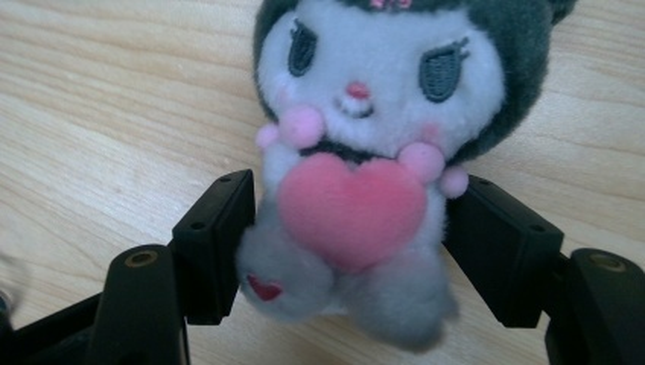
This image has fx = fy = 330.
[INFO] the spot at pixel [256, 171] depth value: 0.118 m.
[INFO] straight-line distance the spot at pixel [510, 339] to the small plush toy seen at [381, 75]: 0.108 m.
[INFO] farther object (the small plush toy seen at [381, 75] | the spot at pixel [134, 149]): The spot at pixel [134, 149].
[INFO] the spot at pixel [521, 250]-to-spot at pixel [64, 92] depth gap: 0.053 m.
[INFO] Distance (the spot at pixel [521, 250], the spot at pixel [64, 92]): 0.152 m.
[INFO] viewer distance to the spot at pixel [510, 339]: 0.117 m.
